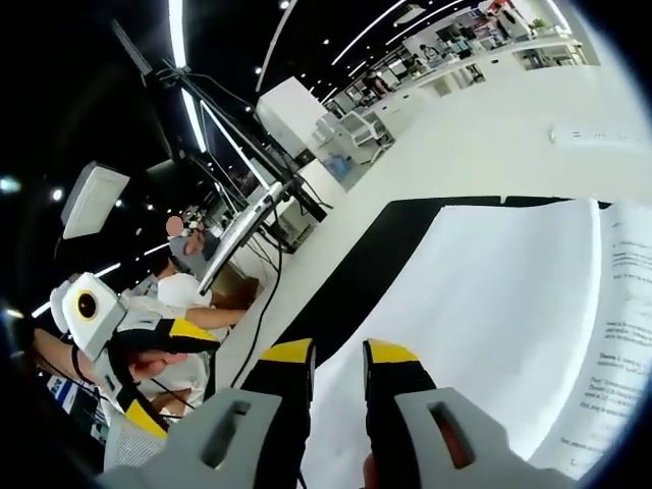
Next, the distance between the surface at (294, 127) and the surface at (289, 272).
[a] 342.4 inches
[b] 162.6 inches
[b] 162.6 inches
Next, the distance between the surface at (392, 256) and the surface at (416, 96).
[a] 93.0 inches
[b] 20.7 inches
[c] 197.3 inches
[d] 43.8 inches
[a] 93.0 inches
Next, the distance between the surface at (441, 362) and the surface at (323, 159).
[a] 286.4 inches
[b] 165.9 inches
[b] 165.9 inches
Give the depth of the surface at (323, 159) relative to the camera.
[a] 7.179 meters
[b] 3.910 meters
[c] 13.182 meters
[b] 3.910 meters
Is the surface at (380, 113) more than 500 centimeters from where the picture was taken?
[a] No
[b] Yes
[a] No
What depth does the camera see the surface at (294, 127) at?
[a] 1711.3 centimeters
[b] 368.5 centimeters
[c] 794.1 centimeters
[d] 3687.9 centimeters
[b] 368.5 centimeters
